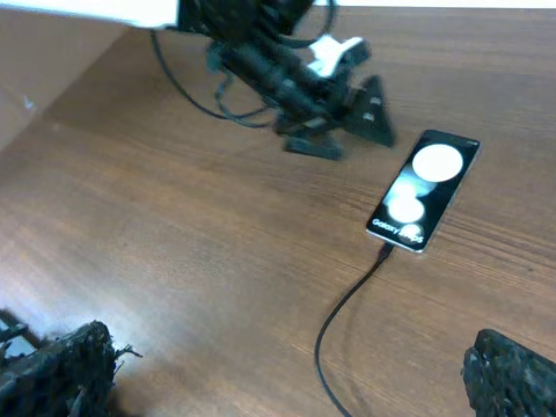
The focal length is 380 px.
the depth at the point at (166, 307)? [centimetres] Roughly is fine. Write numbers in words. Forty-seven centimetres
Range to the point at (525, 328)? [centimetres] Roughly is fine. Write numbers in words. Thirty-three centimetres
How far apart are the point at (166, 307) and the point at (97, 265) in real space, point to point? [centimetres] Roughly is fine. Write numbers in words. Fifteen centimetres
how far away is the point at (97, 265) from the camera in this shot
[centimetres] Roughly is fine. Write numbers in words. Fifty-four centimetres
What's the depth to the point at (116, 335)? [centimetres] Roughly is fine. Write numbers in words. Forty-seven centimetres
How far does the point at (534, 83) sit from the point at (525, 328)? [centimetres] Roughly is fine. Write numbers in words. Thirty-three centimetres
